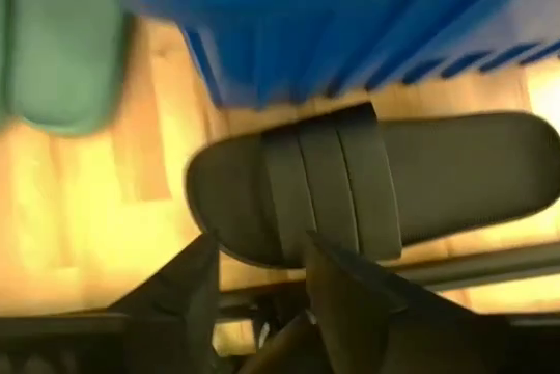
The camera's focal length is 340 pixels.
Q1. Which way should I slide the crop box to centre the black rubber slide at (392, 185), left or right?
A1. right

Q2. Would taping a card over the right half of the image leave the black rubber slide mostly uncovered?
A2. no

